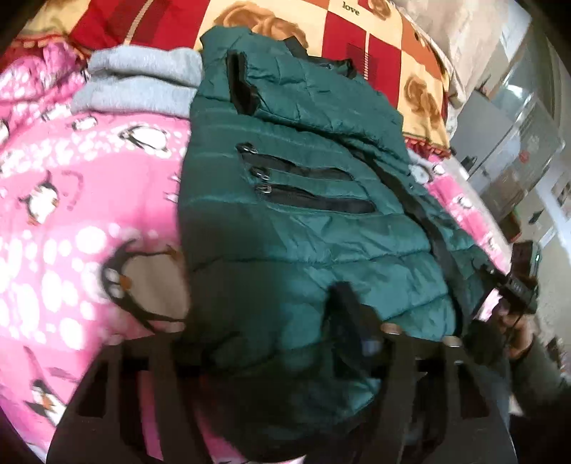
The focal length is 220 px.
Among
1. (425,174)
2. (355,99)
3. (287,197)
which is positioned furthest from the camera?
(425,174)

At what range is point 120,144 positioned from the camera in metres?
0.138

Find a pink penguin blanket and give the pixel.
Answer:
(71, 213)

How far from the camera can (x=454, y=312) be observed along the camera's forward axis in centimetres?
13.5

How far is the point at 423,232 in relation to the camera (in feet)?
0.569

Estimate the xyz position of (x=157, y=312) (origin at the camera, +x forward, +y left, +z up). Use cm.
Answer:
(9.1, 6.2, -3.9)

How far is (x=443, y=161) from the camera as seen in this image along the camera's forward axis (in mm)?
644

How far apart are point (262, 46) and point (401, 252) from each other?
0.398 meters

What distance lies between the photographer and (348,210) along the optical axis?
0.512ft

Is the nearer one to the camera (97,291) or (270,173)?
(97,291)

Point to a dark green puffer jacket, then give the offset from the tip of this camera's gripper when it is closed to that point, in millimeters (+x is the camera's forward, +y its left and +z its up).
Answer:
(285, 232), offset (-15, -2, 36)

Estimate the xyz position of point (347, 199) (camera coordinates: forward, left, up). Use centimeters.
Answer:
(16.5, -5.0, 2.7)

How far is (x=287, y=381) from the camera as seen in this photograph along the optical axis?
0.241 feet

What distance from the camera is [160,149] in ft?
0.526

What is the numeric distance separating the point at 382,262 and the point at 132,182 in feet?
0.586

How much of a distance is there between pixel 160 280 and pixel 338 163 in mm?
192

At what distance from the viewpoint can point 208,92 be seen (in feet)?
0.705

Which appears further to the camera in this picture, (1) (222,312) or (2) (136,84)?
(2) (136,84)

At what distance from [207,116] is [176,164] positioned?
6.6cm
